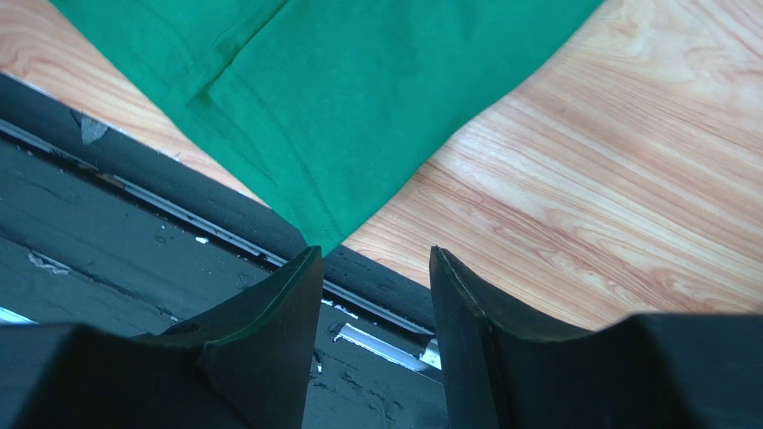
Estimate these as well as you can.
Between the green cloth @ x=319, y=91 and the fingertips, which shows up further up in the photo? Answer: the green cloth @ x=319, y=91
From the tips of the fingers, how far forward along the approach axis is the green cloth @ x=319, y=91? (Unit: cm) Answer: 9.6 cm
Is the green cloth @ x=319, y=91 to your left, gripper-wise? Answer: yes
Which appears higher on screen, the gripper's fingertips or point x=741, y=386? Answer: the gripper's fingertips
